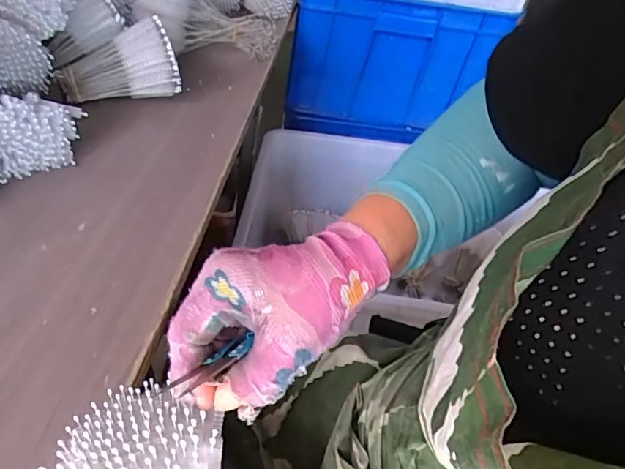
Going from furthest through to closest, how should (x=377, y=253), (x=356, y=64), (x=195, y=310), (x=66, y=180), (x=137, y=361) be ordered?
(x=356, y=64)
(x=66, y=180)
(x=137, y=361)
(x=377, y=253)
(x=195, y=310)

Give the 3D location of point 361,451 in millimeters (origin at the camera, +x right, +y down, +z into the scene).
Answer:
(32, 147, 325)

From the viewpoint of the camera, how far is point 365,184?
990mm

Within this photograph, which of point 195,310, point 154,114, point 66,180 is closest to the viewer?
point 195,310

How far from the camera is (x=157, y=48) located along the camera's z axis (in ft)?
1.823

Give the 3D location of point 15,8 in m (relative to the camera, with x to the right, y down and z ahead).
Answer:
(-0.297, -0.225, 0.473)

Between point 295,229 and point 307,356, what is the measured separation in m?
0.769

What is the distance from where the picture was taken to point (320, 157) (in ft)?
3.194

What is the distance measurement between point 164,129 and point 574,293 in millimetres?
474

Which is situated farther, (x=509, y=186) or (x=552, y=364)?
(x=509, y=186)

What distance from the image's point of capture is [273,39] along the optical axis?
0.735 metres

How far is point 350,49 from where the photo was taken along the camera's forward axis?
0.970 metres

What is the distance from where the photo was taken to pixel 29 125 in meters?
0.443

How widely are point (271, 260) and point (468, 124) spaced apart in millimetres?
170

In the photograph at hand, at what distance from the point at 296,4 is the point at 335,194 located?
34.4 centimetres

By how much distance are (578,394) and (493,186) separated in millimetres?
169

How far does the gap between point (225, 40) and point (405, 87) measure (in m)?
0.430

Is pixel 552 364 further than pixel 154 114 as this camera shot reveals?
No

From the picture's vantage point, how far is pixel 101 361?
1.026 feet

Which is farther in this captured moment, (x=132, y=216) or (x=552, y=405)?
(x=132, y=216)

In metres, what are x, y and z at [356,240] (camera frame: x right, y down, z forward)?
(0.023, 0.004, 0.279)

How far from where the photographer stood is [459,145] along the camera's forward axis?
0.335m

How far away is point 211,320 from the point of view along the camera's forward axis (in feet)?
0.806
